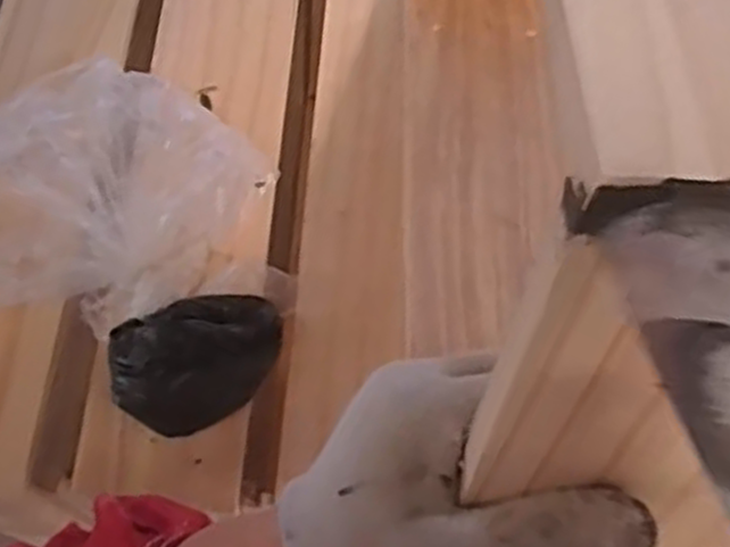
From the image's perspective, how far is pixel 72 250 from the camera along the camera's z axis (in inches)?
20.78

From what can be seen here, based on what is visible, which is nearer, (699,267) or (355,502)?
(699,267)

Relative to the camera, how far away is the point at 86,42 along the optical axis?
2.027ft

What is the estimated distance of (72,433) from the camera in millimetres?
503

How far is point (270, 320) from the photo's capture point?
522mm

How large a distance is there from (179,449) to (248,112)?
0.232 m

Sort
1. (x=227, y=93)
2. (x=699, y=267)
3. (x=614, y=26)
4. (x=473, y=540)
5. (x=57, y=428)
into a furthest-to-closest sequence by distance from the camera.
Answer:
1. (x=227, y=93)
2. (x=57, y=428)
3. (x=473, y=540)
4. (x=614, y=26)
5. (x=699, y=267)

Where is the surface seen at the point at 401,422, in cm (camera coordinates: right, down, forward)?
(0.9, 4.3, 26.7)

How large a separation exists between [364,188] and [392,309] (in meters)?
0.081

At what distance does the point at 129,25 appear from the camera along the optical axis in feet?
2.068

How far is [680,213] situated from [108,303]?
43.4cm

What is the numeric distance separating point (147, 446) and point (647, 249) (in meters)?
0.405

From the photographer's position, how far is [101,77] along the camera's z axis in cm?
54.2

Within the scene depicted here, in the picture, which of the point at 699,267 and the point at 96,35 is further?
the point at 96,35

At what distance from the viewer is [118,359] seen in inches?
19.52

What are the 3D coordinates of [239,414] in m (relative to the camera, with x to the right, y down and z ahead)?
(-0.075, 0.082, 0.520)

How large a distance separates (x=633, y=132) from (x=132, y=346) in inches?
14.85

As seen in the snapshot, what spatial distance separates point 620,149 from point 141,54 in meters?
0.514

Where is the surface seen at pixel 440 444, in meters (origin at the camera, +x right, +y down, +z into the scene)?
(0.020, 0.048, 0.263)

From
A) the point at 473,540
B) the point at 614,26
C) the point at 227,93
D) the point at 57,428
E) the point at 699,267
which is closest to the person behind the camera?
the point at 699,267

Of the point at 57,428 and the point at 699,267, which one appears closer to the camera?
the point at 699,267

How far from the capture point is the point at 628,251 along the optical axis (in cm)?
15.8

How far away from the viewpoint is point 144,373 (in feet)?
1.618
